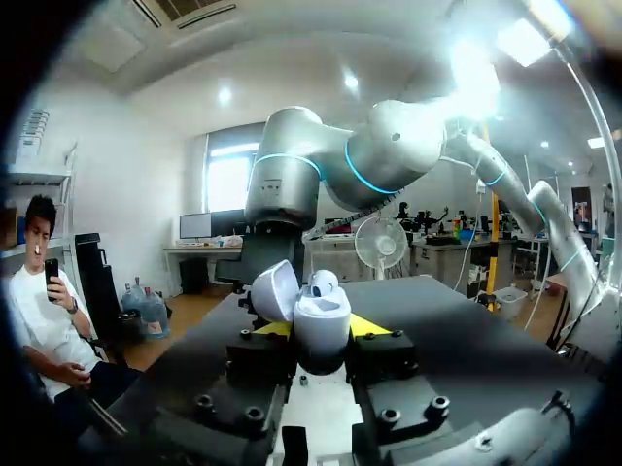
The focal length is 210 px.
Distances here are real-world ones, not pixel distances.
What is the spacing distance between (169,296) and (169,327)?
37.23 inches

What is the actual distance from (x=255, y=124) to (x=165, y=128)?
1442 mm

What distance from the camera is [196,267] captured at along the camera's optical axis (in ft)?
8.72

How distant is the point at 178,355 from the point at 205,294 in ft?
8.79

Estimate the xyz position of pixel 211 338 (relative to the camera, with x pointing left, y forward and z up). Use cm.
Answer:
(21.6, 32.9, -20.1)

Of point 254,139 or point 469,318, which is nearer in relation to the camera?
point 469,318

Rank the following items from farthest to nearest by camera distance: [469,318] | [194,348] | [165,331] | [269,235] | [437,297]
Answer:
[165,331]
[437,297]
[469,318]
[194,348]
[269,235]

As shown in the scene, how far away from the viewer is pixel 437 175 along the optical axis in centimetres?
265.3

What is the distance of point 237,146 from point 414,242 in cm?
282.0

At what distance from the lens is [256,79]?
172.5 centimetres

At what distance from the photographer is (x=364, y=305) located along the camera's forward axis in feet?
1.59

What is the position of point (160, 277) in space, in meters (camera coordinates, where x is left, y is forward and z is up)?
(2.127, 2.086, -0.530)

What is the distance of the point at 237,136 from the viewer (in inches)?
108.78

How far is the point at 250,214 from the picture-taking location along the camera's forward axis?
0.780 ft

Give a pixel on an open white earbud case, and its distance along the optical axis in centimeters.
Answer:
(323, 316), 8.7 centimeters

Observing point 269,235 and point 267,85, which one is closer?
point 269,235

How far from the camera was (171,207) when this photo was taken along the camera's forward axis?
238.1cm

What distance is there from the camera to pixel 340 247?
245.6 centimetres
